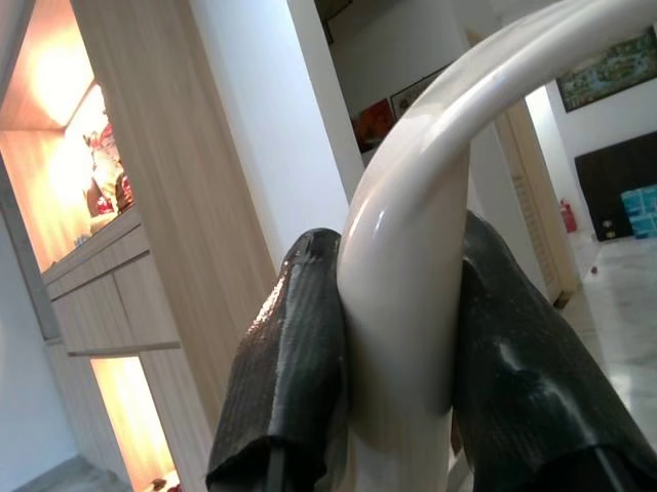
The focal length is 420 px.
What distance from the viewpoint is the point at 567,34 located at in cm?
8.5

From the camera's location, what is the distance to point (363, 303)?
6.5 cm

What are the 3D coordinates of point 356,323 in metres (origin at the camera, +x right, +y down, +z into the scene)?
(0.004, 0.013, 0.067)

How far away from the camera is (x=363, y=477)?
8.1 cm

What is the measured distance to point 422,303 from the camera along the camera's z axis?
0.07m

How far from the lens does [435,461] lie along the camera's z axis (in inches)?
3.06

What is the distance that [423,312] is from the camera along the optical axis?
6.5 centimetres

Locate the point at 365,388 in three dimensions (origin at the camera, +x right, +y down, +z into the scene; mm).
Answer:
(6, 26, 72)

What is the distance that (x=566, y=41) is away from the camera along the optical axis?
0.09 meters

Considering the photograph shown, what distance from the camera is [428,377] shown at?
0.07 metres

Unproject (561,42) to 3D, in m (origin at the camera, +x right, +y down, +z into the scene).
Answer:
(0.048, -0.041, 0.086)

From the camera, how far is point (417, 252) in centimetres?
6.2
